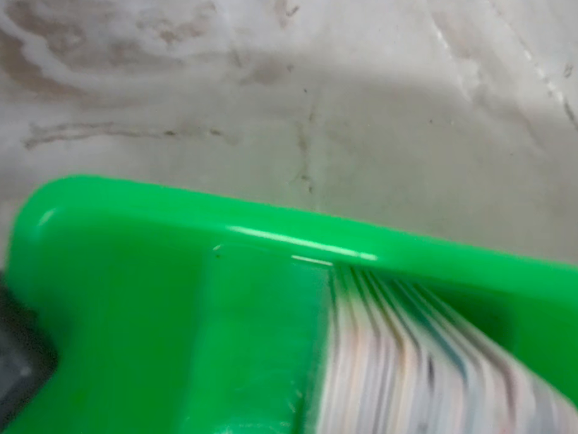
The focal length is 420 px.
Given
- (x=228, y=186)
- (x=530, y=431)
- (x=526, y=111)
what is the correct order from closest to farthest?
(x=530, y=431), (x=526, y=111), (x=228, y=186)

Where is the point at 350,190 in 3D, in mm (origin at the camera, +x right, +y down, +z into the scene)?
(16, -6, 103)

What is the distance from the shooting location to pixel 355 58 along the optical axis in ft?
0.338

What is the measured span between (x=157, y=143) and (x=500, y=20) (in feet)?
0.295

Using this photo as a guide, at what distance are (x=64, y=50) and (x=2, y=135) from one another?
27mm

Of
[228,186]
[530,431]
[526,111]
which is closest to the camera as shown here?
[530,431]

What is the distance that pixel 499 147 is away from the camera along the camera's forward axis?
9.0 cm

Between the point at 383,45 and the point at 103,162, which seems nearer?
the point at 383,45

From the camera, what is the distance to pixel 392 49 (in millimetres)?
100

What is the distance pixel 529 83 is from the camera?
0.088 meters

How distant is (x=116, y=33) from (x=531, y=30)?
0.105 metres

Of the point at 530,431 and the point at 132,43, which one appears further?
the point at 132,43

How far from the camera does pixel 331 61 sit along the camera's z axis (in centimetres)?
10.5

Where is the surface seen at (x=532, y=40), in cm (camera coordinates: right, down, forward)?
(5.6, -3.9, 8.8)

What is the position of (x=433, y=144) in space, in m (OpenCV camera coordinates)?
(0.034, -0.016, 0.096)

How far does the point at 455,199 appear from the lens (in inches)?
3.69

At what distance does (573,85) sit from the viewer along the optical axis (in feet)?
0.276

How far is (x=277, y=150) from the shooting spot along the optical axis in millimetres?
110

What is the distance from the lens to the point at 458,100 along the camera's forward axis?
94 mm

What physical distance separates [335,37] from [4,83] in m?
0.091

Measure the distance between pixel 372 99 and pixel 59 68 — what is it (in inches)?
3.31

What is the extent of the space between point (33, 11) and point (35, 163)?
0.123ft
